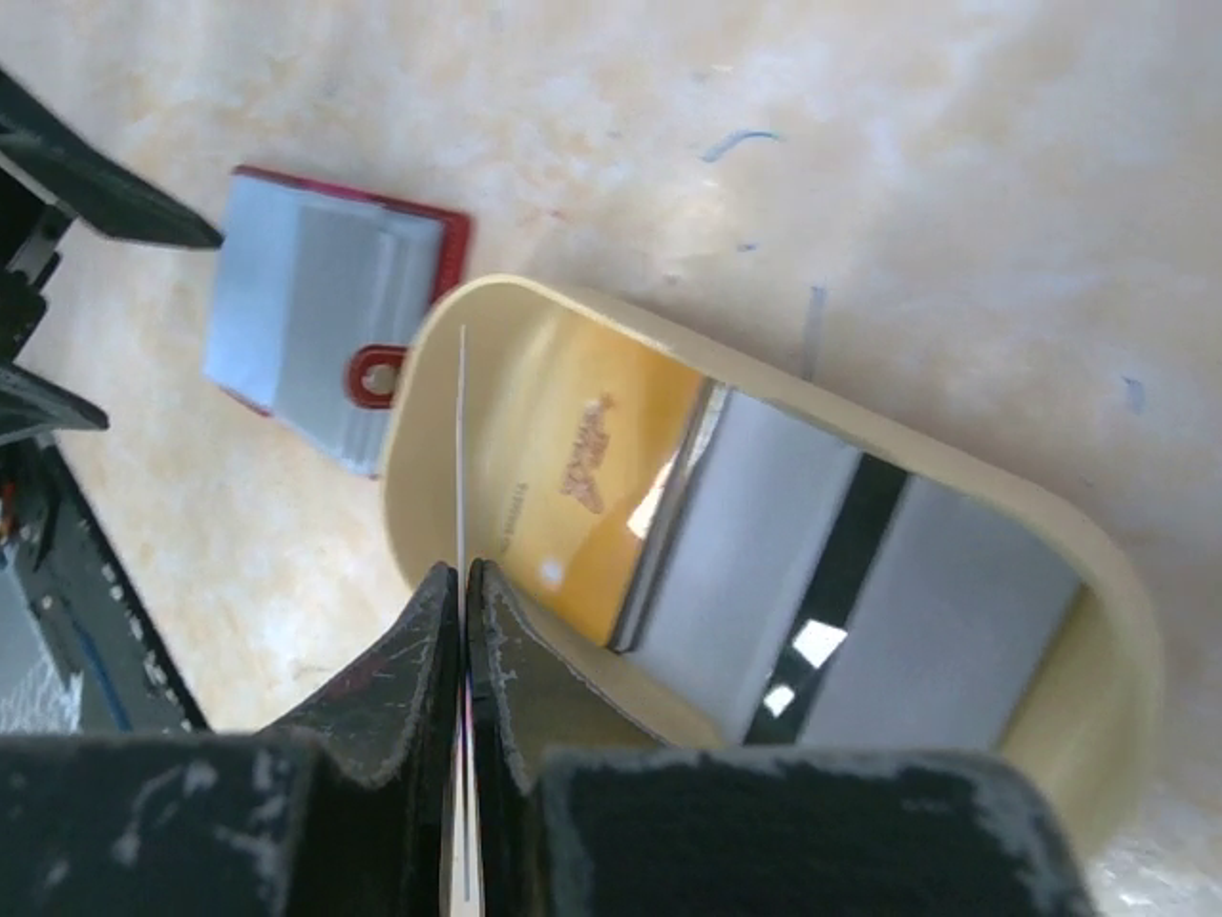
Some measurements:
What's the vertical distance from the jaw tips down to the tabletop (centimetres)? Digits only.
9.9
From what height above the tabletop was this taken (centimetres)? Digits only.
20.3
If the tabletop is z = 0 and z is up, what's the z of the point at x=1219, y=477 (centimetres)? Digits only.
0.0
